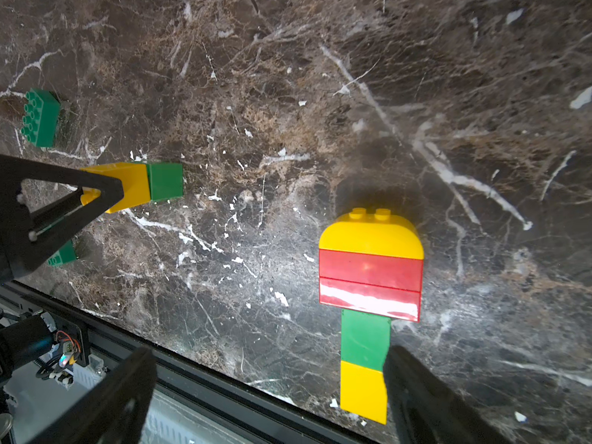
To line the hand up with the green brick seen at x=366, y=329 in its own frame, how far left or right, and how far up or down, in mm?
Right 64 millimeters, down 55 millimeters.
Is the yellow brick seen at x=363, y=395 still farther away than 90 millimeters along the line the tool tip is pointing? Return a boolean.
False
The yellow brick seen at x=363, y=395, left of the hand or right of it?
Right.
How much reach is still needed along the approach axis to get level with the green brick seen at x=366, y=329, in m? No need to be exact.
0.06 meters.
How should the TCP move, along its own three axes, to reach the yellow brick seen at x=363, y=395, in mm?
Right 66 millimeters, down 102 millimeters, forward 48 millimeters.
